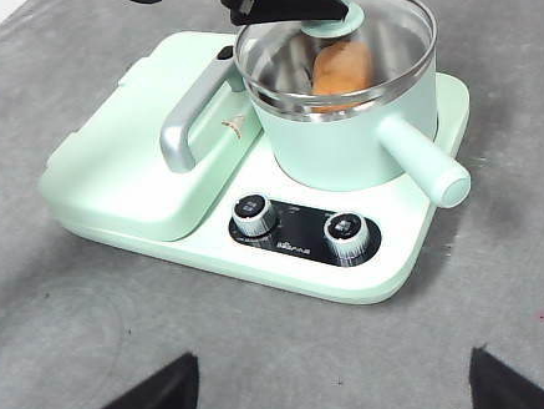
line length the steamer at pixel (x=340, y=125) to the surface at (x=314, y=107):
2.4 cm.
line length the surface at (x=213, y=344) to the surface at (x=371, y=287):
15.1 cm.
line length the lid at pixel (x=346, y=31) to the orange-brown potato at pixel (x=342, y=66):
2.6 cm.
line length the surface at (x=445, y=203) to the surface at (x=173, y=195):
22.7 cm.
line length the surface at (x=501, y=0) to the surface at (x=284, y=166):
39.2 cm.
